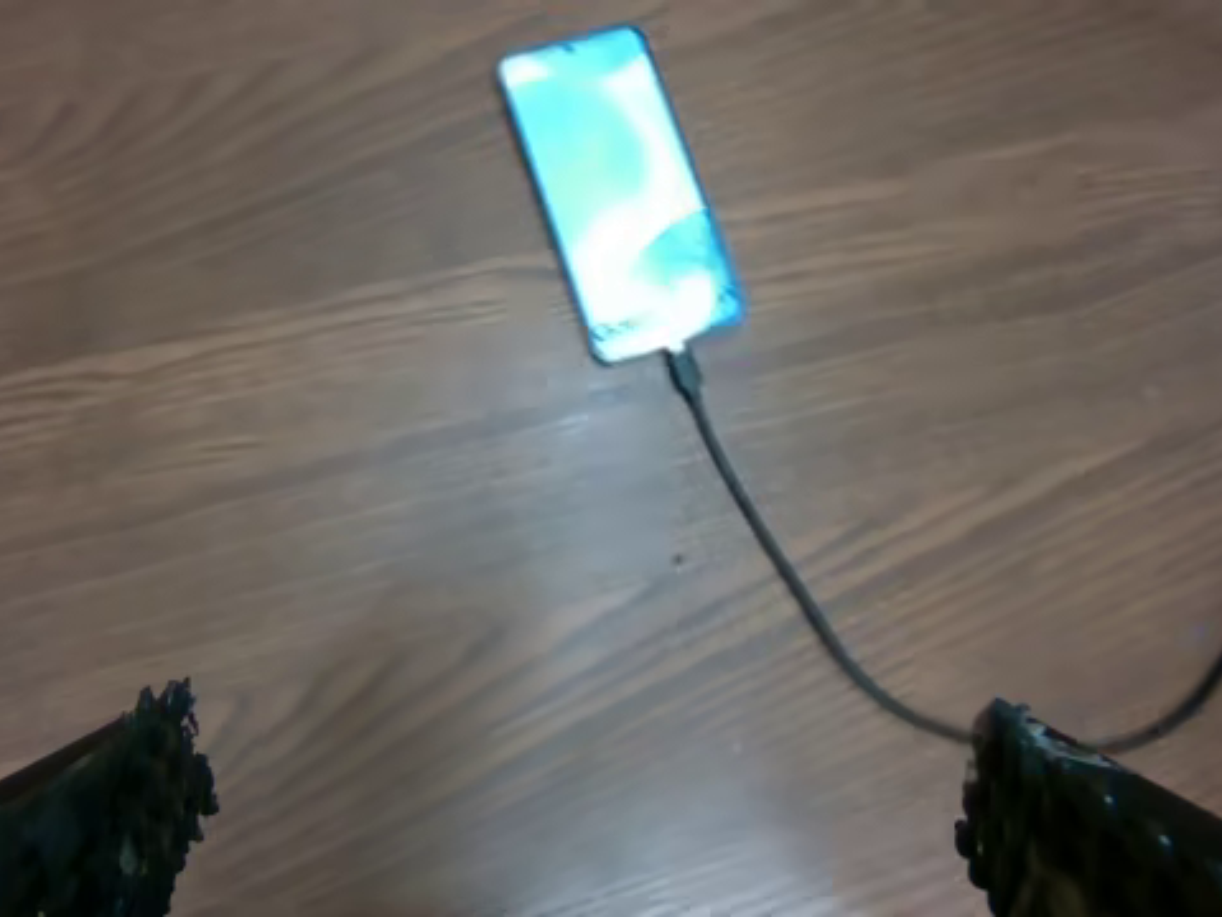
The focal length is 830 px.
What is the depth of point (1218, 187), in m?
0.434
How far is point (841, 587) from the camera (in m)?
0.384
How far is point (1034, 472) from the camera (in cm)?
40.1
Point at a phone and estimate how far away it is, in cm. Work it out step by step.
Pixel: (596, 126)
Edge pixels: (548, 217), (690, 167)
Size in pixels = √((690 - 548)² + (217 - 167)²) = 151 px
True size ≈ 7.3 cm
Depth = focal length · true size / size in pixels = 830 · 7.3 / 151 = 40.1 cm
